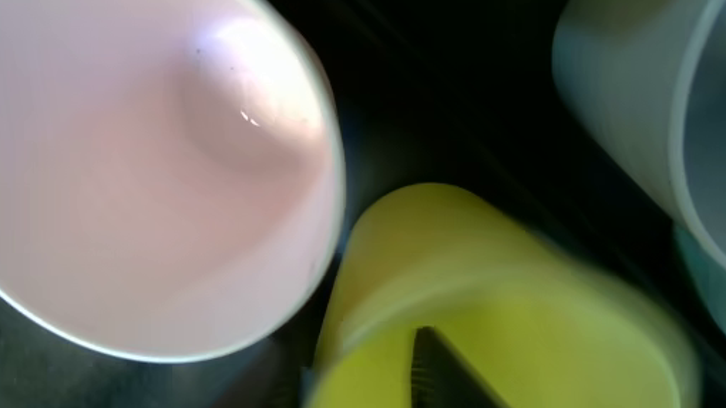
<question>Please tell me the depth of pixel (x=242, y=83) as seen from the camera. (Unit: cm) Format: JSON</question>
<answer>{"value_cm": 14.4}</answer>
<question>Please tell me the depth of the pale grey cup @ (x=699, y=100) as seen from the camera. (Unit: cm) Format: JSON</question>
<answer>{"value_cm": 14.7}</answer>
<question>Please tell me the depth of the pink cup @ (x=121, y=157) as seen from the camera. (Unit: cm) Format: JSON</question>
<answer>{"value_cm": 11.0}</answer>
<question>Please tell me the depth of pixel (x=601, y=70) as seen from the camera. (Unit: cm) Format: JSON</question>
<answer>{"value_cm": 10.8}</answer>
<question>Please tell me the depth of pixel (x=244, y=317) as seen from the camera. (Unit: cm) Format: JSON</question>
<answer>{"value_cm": 8.9}</answer>
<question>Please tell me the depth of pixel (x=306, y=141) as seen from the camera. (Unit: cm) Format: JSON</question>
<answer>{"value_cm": 14.8}</answer>
